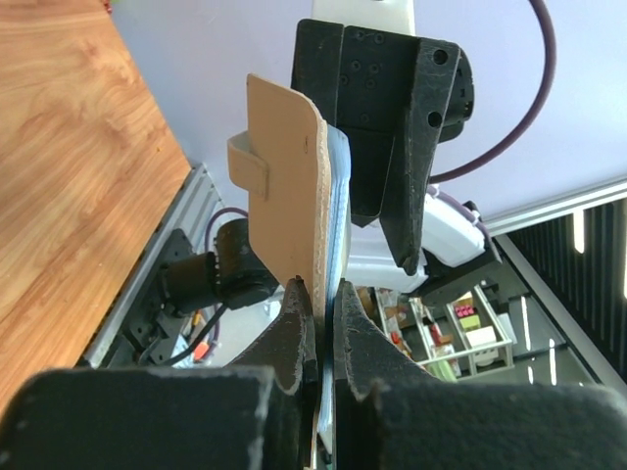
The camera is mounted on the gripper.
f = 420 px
The camera depth at the surface at [555, 335] is 164 inches.
The surface at [538, 316] has a depth from the camera of 170 inches.
Going straight from the surface at [364, 45] to the surface at [520, 415] covers 9 inches.
In this photo, of the surface at [520, 415] and the surface at [530, 300], the more distant one is the surface at [530, 300].
The camera sees the surface at [14, 353] at a depth of 12 inches.
Along the camera's viewing axis, the surface at [364, 45] is 9 inches out.
